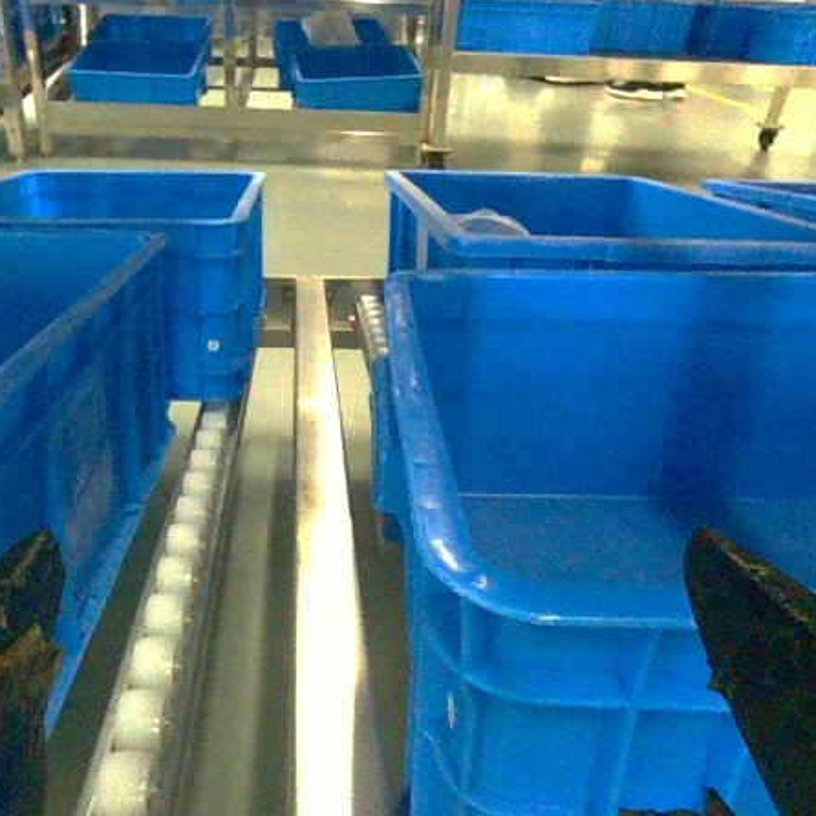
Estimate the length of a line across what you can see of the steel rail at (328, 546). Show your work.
Physical size ≈ 3.7 cm
Edge pixels: (295, 546), (354, 546)
Apparent size = 354 − 295 = 59 px
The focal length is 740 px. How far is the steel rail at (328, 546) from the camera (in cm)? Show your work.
Distance from the camera = focal length × physical size ÷ apparent size = 740 × 3.7 ÷ 59 = 46.4 cm
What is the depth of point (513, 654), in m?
0.178
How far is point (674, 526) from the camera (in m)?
0.489
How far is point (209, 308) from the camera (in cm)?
61.9
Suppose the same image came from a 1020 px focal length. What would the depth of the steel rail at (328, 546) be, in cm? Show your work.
Distance from the camera = focal length × physical size ÷ apparent size = 1020 × 3.7 ÷ 59 = 64.0 cm
